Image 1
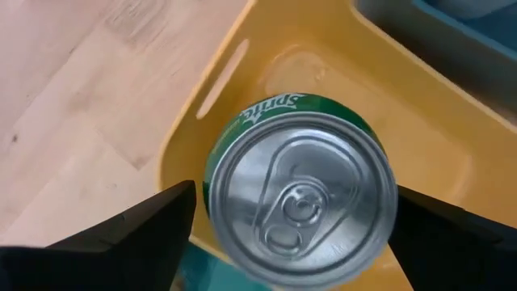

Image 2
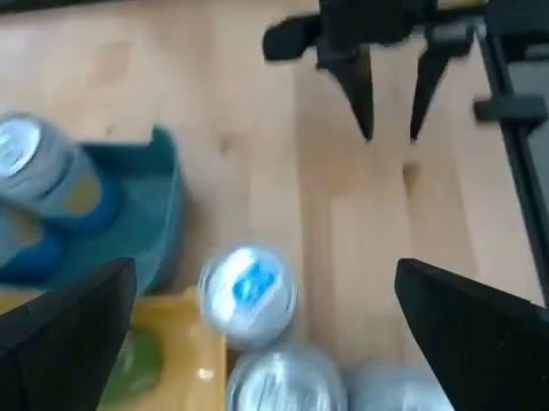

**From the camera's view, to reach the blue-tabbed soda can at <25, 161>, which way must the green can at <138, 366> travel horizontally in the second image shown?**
Left.

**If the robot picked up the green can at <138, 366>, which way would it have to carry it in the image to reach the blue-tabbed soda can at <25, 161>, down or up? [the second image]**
Up.

